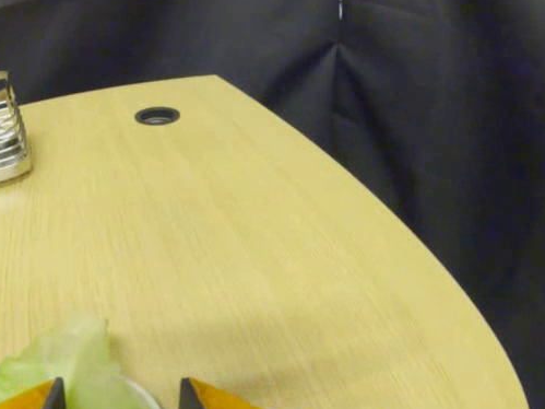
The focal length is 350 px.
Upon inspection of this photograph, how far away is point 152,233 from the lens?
0.830 ft

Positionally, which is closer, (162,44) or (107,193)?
(107,193)

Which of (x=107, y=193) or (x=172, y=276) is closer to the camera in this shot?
(x=172, y=276)

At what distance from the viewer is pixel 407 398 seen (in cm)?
17.1

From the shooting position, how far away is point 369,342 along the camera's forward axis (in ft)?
0.659

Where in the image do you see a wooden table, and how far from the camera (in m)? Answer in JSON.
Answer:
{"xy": [259, 267], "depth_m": 0.240}

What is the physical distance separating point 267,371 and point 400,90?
669 mm

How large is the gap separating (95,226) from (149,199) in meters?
0.055

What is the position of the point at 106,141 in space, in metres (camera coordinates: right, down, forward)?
(-0.183, -0.086, 0.362)

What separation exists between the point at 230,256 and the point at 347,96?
2.174ft

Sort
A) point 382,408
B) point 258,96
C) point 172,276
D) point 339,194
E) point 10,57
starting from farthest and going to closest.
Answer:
point 258,96, point 10,57, point 339,194, point 172,276, point 382,408

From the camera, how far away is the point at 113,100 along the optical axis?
46.3 centimetres

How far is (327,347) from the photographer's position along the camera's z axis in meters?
0.195

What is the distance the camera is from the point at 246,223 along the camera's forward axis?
27.6 centimetres

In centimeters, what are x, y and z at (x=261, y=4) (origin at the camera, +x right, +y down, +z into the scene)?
(2.7, -48.9, 65.0)

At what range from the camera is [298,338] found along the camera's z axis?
0.197 meters

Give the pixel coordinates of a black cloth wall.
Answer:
[412, 48]

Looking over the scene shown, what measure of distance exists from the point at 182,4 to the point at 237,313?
682 millimetres

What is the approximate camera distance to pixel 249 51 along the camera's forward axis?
718 millimetres
